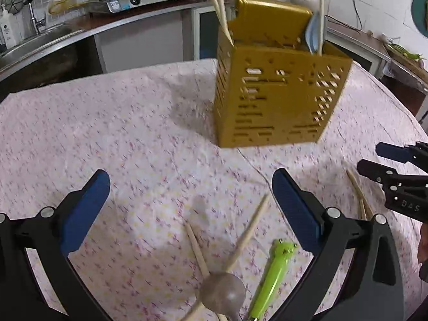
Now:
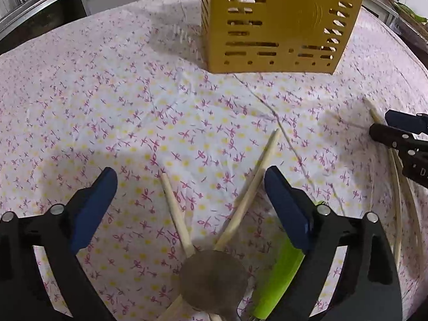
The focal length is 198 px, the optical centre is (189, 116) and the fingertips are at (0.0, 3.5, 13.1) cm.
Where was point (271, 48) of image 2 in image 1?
[268, 130]
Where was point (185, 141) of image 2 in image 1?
[203, 201]
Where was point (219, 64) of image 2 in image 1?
[227, 141]
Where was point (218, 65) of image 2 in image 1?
[226, 142]
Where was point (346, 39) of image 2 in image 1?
[330, 114]
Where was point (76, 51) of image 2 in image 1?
[106, 114]
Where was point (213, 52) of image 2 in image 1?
[224, 133]
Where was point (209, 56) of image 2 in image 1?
[220, 135]
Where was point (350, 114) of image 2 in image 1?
[328, 176]
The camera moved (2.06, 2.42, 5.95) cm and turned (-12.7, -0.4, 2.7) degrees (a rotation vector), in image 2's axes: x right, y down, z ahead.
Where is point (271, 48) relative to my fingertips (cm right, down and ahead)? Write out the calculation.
Match in image 1: (268, 130)
Lens distortion: too large to triangulate
Depth ≈ 16.0 cm
Right of the camera ≈ 7.3 cm
Down from the camera ≈ -6.1 cm
From the fingertips = (right, down, depth) - fingertips = (7.3, -6.1, 16.0) - (0.0, 3.5, 13.1) = (7.3, -9.6, 2.9) cm
Between the fingers? no
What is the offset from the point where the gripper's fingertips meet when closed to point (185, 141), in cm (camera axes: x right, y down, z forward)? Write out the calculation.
Match in image 1: (203, 201)
Lens distortion: too large to triangulate
Depth ≈ 14.0 cm
Right of the camera = (x - centre x) · depth / focal length = (185 - 189) · 14.0 / 198 = -0.3 cm
Down from the camera = (y - centre y) · depth / focal length = (141 - 116) · 14.0 / 198 = 1.8 cm
From the fingertips = (right, down, depth) - fingertips = (-0.3, 1.8, 14.0) - (0.0, 3.5, 13.1) = (-0.3, -1.7, 0.9) cm
Between the fingers? maybe
